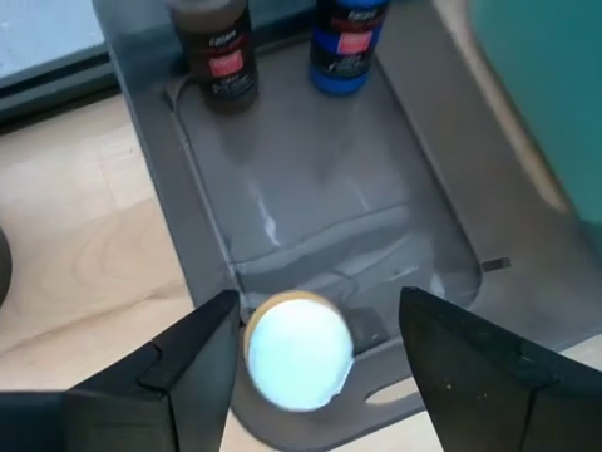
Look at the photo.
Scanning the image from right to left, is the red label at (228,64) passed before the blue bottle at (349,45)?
no
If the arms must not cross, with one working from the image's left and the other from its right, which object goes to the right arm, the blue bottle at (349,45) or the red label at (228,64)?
the blue bottle
